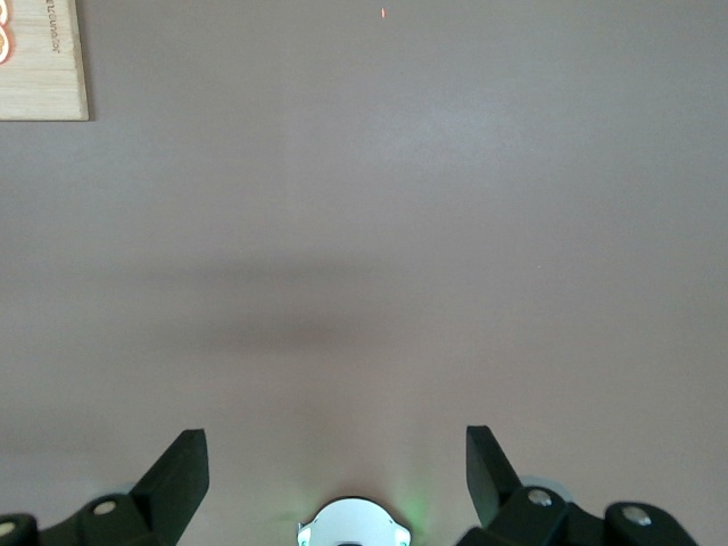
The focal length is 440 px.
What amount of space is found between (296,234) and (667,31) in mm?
564

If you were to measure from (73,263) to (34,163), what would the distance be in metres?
0.15

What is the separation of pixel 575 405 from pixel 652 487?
201 millimetres

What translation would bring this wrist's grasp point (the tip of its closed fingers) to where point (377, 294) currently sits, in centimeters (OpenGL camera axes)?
(2.6, 3.1, -49.4)

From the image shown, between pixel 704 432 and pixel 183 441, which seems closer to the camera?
pixel 183 441

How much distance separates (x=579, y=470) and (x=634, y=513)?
729 millimetres

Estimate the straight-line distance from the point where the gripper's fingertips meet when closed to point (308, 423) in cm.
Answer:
57.8

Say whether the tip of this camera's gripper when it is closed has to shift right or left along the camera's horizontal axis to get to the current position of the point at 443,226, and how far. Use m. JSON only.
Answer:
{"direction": "right", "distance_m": 0.120}

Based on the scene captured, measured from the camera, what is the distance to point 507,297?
653mm

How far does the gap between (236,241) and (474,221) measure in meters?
0.35

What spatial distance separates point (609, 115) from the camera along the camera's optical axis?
0.59 m

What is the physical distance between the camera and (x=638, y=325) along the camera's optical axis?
65.6 cm

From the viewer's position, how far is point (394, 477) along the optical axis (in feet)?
2.37

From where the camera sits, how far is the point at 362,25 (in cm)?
58.0

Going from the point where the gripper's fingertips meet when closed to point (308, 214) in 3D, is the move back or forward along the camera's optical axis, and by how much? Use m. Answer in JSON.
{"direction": "forward", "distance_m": 0.472}

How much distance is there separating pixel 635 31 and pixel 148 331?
0.81 meters

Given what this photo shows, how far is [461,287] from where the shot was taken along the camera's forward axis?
652mm

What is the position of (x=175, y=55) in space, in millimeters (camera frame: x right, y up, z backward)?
(-261, 300, -595)

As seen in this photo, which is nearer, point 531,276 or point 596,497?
point 531,276

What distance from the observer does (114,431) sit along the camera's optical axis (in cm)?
72.2

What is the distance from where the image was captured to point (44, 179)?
25.02 inches

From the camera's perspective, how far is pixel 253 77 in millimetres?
599

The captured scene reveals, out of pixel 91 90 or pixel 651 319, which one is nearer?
pixel 91 90

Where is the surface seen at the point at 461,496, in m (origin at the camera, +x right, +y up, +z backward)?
(0.157, -0.368, -0.726)

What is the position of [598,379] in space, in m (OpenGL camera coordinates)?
(0.358, -0.162, -0.675)

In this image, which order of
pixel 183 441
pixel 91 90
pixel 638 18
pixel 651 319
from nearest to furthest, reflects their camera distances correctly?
pixel 183 441 → pixel 638 18 → pixel 91 90 → pixel 651 319

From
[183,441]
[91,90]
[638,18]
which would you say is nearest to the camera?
[183,441]
